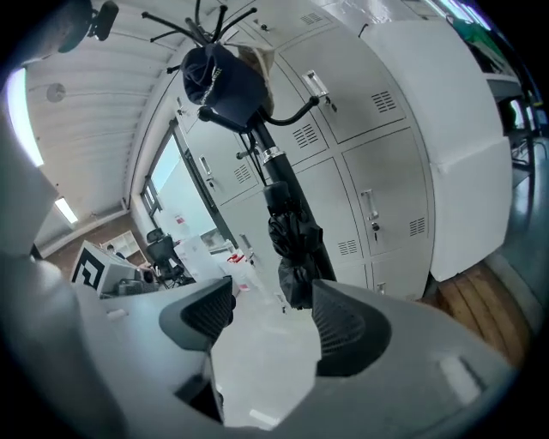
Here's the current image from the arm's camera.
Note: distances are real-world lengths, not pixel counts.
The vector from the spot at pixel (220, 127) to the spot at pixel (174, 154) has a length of 1.93 m.
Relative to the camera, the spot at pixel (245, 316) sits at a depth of 0.98 m.
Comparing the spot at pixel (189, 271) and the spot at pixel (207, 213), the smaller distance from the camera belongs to the spot at pixel (189, 271).
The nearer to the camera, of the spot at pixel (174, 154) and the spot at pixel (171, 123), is the spot at pixel (171, 123).
